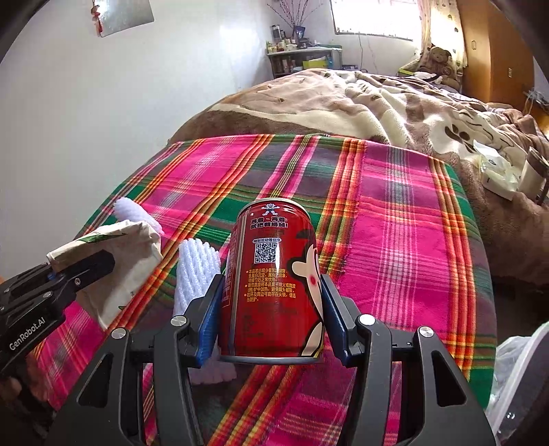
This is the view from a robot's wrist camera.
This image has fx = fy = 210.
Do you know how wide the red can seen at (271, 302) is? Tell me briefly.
Looks like 44 millimetres.
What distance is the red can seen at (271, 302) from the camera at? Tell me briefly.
The red can seen at (271, 302) sits about 79 millimetres away.
